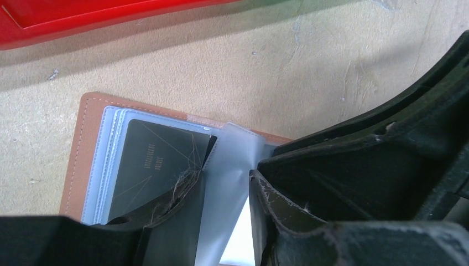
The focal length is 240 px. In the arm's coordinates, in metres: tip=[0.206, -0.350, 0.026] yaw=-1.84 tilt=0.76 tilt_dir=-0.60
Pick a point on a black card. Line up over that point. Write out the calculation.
Black card: at (165, 152)
Spot straight below the gripper: (221, 171)
Error right in the picture ≈ -0.035 m
Error up in the picture ≈ 0.014 m
Picture right, in the arm's axes = (cos(yaw), sin(yaw)) = (cos(-1.84), sin(-1.84)) = (-0.266, -0.964)
Picture up, in the arm's axes = (-sin(yaw), cos(yaw)) = (0.964, -0.266)
Move = error right × picture right + error up × picture up = -0.035 × (-0.266, -0.964) + 0.014 × (0.964, -0.266) = (0.023, 0.030) m
New position = tip + move = (0.206, -0.350) + (0.023, 0.030) = (0.229, -0.320) m
Distance to move = √(0.023² + 0.030²) = 0.038 m
Lined up already (within 0.02 m)? 0.038 ≥ 0.02, so no
